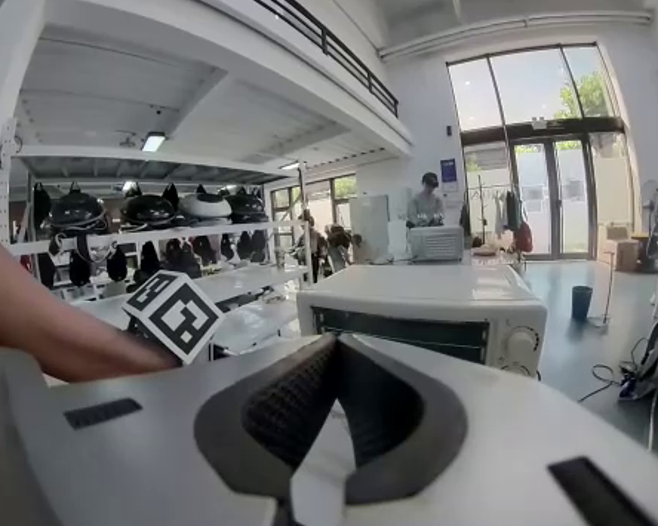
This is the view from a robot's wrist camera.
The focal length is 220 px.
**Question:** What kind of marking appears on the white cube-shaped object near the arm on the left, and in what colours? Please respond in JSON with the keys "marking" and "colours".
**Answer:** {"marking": "square, blocky fiducial-style pattern", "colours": ["black", "white"]}

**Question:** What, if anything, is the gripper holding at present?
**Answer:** The gripper is not visibly holding any object.

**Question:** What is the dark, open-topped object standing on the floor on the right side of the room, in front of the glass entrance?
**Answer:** A waste bin

**Question:** For this image, determine the depth of the oven at (430, 307). Reply in plain English.
**Answer:** The depth is 0.32m.

